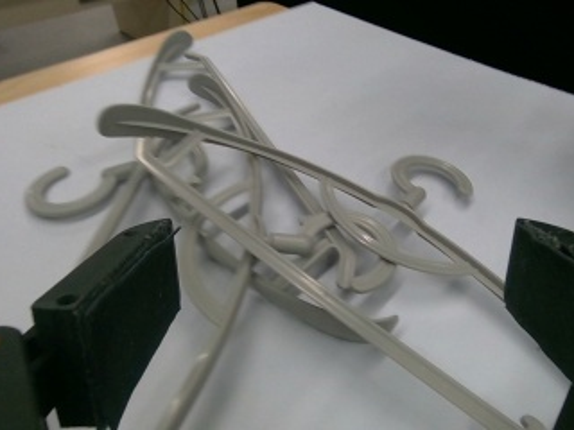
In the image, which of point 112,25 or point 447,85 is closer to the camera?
point 447,85

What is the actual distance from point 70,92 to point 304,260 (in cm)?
31.8

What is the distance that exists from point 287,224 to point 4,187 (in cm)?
22.0

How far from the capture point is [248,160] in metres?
0.332

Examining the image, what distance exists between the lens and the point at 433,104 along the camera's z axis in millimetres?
405

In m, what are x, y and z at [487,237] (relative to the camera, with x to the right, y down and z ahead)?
(0.147, 0.016, 0.279)

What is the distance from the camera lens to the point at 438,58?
1.591 feet

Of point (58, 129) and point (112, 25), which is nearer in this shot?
point (58, 129)

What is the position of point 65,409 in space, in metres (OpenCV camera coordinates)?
(-0.036, 0.031, 0.064)

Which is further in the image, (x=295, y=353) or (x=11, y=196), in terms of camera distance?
(x=11, y=196)

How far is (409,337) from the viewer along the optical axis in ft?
0.736

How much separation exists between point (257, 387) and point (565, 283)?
6.59 inches

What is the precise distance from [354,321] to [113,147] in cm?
25.6

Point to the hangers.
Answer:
[298, 223]

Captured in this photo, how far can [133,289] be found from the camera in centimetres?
7.6

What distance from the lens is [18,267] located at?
254 millimetres

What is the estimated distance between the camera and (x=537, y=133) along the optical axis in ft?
1.226

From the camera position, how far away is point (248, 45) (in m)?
0.493
